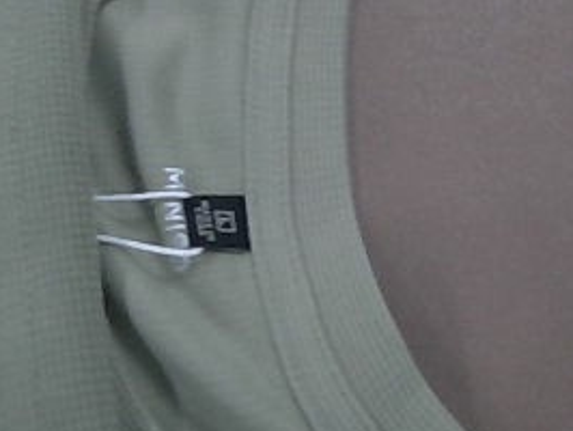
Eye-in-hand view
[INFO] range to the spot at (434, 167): 245 mm.
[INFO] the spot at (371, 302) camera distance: 229 mm.
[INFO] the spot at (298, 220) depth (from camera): 239 mm.
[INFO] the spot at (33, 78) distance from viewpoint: 249 mm.
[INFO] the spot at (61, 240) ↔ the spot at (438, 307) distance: 89 mm.
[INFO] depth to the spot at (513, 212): 241 mm.
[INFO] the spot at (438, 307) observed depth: 233 mm.
